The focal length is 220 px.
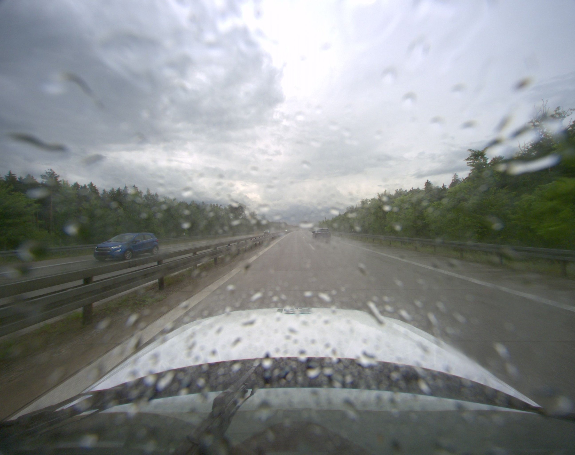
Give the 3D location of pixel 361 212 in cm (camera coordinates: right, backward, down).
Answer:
(1221, -3773, -241)

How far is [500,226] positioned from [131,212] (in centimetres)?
3396

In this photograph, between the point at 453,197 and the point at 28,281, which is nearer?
the point at 28,281

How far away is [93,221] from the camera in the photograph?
2004cm

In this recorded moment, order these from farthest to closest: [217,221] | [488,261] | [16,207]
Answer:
1. [217,221]
2. [16,207]
3. [488,261]

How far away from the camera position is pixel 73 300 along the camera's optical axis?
3213 mm

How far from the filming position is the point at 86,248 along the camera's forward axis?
1658 cm

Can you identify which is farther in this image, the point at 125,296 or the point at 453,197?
the point at 453,197

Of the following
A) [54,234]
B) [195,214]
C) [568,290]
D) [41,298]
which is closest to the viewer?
[41,298]

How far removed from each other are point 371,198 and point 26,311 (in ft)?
105

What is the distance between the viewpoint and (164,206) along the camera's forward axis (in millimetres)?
32354

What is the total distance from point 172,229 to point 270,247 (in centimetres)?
2447

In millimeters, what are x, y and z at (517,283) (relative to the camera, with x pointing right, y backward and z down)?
(5830, -5558, 1460)

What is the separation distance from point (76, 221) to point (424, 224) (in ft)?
101

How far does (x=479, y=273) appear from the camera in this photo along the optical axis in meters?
6.94

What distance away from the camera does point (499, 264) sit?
28.4 feet

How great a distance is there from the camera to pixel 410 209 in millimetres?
22316

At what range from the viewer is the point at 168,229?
3287 cm

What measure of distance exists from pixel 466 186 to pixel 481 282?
1227 centimetres

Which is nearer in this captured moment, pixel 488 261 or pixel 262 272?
pixel 262 272

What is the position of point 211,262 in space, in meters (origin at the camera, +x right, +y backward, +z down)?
(-4.12, -11.04, 1.81)

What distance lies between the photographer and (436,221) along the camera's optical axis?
697 inches

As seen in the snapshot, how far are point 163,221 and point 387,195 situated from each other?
32275 mm
